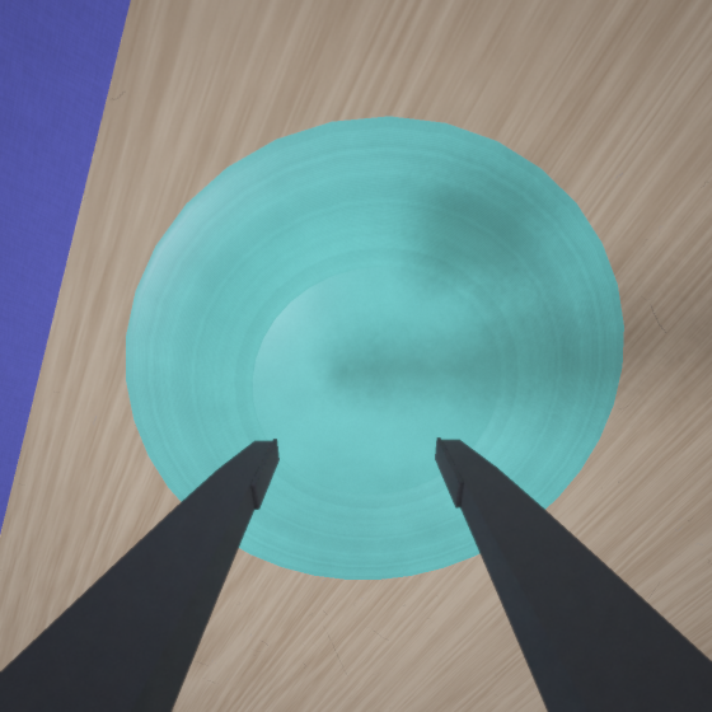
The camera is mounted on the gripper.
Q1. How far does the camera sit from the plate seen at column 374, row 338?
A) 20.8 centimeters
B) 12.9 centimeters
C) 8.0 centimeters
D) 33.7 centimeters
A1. B)

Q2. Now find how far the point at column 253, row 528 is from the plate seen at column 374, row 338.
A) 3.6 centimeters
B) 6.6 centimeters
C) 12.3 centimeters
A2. C)

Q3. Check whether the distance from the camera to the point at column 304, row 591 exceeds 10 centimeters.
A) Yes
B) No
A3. A)

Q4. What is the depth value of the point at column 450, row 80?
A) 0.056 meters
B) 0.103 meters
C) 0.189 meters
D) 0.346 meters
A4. B)

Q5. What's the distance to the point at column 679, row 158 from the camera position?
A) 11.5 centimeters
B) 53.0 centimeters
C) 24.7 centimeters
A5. A)

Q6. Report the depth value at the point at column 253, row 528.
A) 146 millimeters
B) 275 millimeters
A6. A)

